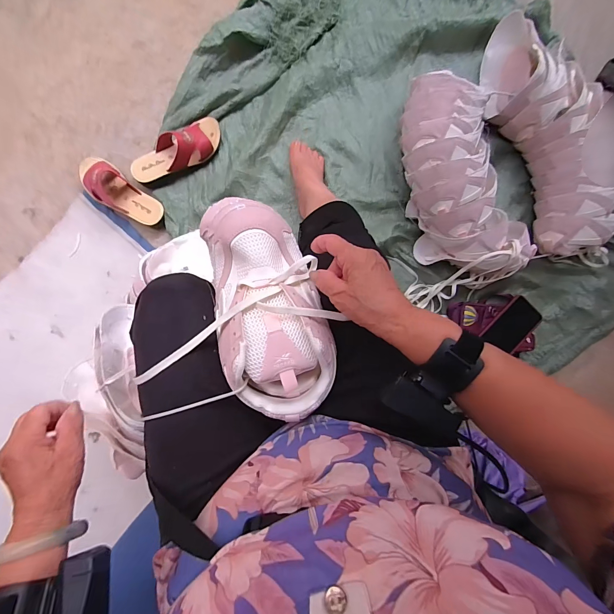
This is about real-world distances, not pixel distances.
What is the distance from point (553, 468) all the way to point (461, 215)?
52.8cm

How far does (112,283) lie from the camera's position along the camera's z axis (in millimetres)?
743

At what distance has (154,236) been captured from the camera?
771 millimetres

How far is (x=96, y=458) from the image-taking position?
752 millimetres

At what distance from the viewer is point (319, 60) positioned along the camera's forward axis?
2.534 feet

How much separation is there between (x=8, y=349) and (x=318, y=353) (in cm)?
80.2

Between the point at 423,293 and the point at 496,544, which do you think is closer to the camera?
the point at 496,544

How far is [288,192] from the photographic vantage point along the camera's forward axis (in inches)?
30.69

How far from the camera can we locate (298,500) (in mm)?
281

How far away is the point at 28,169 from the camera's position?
0.76m

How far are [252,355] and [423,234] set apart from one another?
581 millimetres

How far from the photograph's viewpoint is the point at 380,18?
806 millimetres

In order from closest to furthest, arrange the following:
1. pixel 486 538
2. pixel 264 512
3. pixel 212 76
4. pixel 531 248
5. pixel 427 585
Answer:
1. pixel 427 585
2. pixel 486 538
3. pixel 264 512
4. pixel 531 248
5. pixel 212 76

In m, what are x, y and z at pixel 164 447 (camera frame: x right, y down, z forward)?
(-0.157, 0.155, 0.355)

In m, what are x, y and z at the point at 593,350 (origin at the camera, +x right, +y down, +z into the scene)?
(0.707, 0.108, 0.796)

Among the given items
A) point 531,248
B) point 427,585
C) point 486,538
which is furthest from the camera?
point 531,248

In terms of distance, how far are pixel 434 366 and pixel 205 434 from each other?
10.01 inches

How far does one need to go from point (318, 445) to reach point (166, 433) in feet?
0.56

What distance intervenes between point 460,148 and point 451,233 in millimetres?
168

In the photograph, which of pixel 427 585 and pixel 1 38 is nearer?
pixel 427 585

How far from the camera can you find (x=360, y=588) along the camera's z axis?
183mm

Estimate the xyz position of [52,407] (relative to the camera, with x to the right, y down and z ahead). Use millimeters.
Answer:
(-266, 105, 337)

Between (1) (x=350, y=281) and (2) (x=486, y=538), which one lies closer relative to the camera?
(2) (x=486, y=538)
